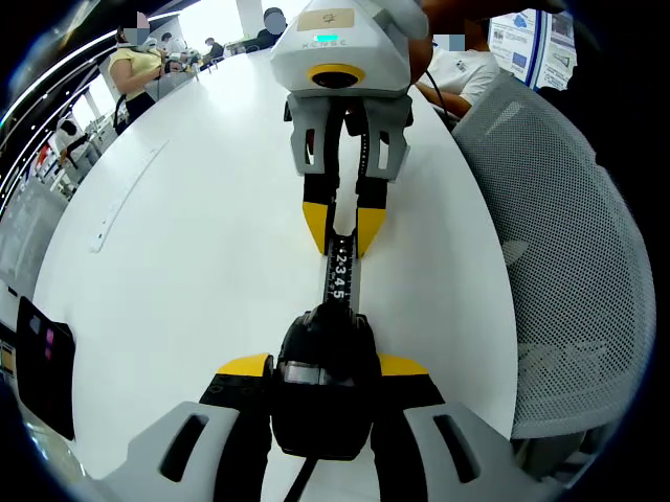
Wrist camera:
**Question:** Checking: how far is the spot at (380,275) from my camera right now in millimeters? A rough figure will do.
**Answer:** Its depth is about 185 mm.

**Question:** what is distance of the black tape measure case at (324,382) to the camera
(Unit: millimeters) A rough figure will do.
**Answer:** 76 mm, roughly.

**Question:** The black tape measure case at (324,382) and the spot at (463,212): distance in millimeters? A rough figure will do.
**Answer:** approx 227 mm

**Question:** What's the difference between how far the spot at (207,203) is and how far the spot at (469,280) is from the camera in millimeters? A rough figure will do.
**Answer:** Something like 62 mm.

**Question:** The spot at (345,153) and the spot at (463,212): which of them is farther from the lens?
**Answer:** Farther: the spot at (345,153)

